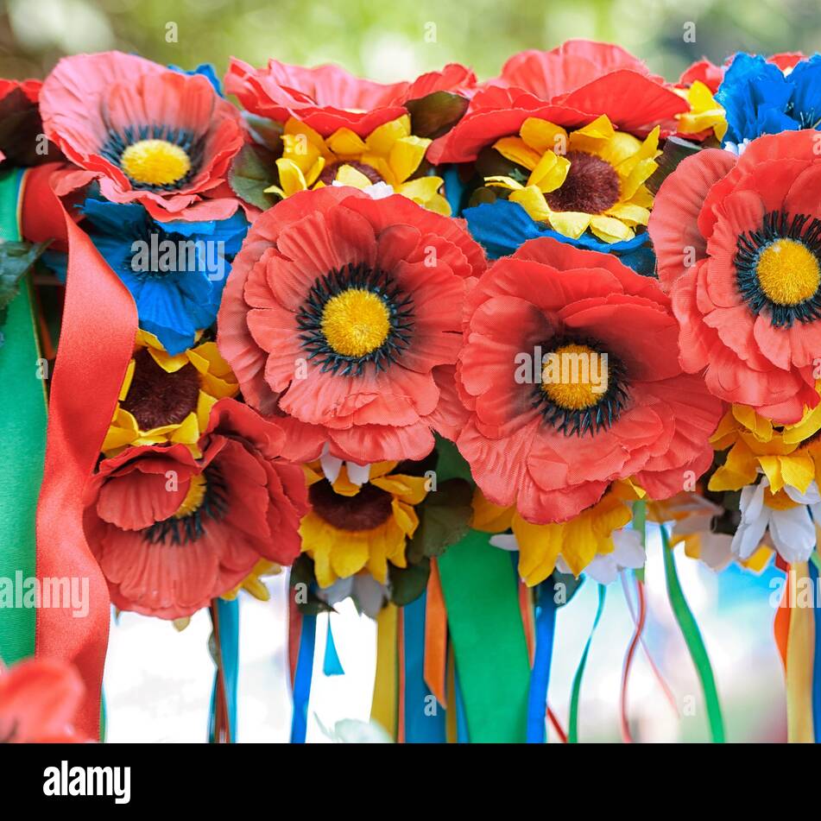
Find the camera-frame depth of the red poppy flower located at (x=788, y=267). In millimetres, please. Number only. 464
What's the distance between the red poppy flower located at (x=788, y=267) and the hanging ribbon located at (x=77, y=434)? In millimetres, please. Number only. 230
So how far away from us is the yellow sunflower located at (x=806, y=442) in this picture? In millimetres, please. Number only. 499
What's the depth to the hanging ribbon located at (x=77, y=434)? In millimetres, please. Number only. 464
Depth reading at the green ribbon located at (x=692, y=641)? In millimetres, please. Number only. 582
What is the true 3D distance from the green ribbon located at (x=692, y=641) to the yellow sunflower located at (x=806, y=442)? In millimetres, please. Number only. 120
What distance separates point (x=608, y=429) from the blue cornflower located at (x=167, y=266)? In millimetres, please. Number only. 154
